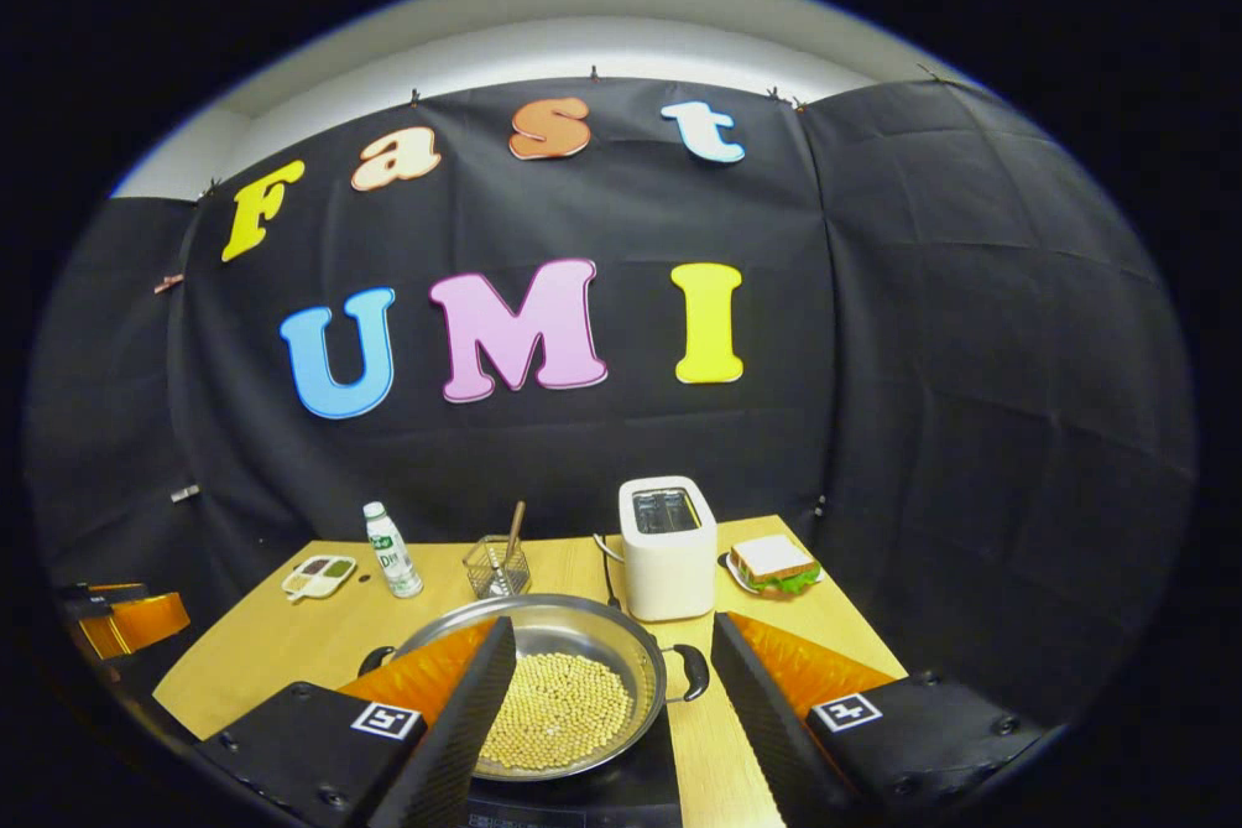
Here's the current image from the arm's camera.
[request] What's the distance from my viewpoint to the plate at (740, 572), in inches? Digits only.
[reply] 24.0
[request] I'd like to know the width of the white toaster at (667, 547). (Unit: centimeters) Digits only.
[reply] 12.2
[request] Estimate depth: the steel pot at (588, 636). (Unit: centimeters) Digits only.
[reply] 42.5
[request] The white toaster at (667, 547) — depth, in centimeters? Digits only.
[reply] 49.1
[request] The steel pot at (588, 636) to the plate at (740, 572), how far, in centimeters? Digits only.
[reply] 30.8
